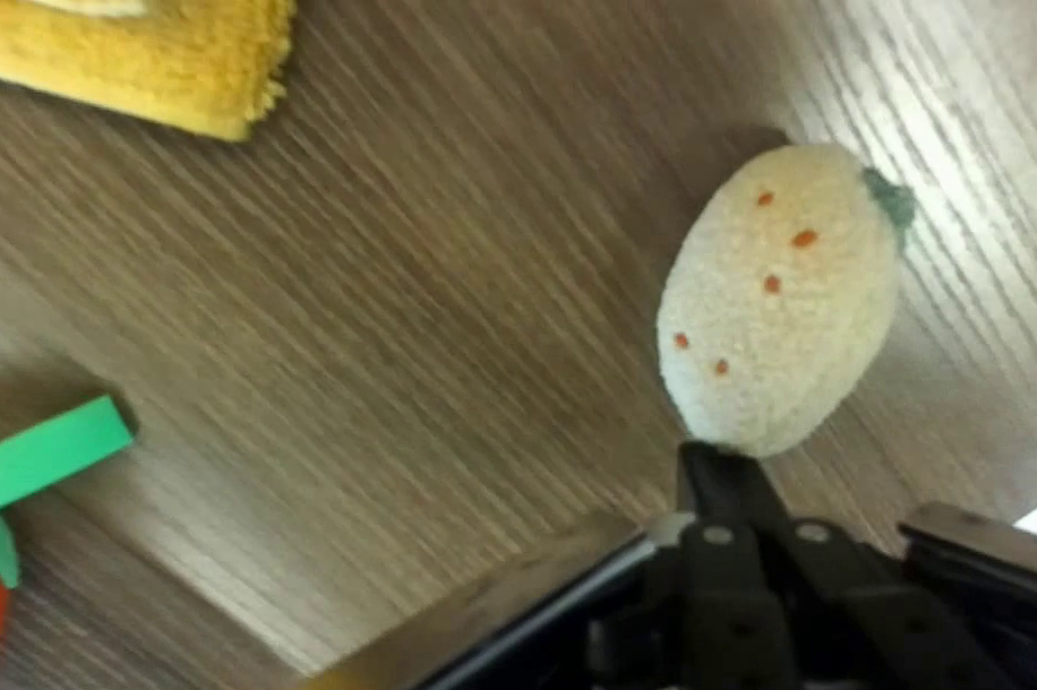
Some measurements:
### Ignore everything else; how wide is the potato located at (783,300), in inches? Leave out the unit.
1.6

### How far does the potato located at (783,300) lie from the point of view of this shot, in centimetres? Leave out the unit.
14.0

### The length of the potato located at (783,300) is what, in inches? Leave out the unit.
2.2

